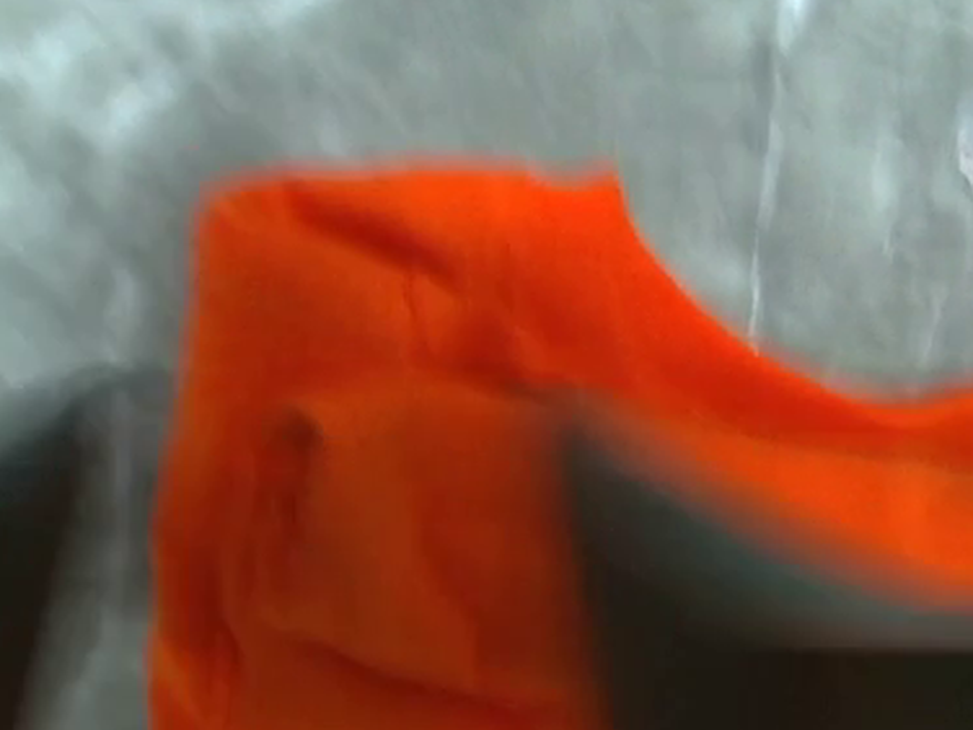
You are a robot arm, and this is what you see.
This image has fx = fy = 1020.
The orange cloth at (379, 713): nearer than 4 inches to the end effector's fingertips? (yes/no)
Yes.
